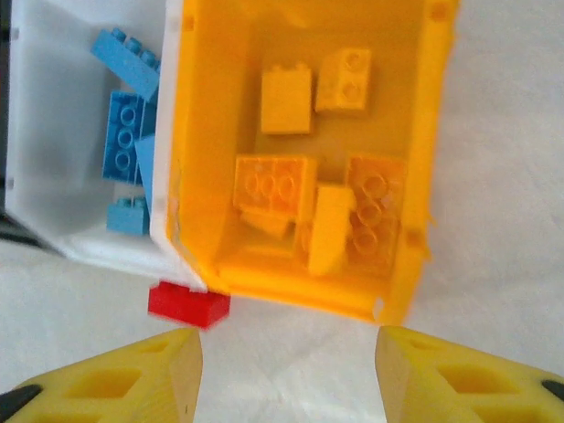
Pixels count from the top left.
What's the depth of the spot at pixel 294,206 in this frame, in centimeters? 18.5
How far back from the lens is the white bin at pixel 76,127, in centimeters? 24.9
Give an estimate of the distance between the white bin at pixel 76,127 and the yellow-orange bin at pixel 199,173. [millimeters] 124
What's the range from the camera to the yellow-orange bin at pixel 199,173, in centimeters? 18.8
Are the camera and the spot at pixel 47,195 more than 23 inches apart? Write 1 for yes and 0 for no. 0
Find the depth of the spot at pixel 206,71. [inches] 7.1
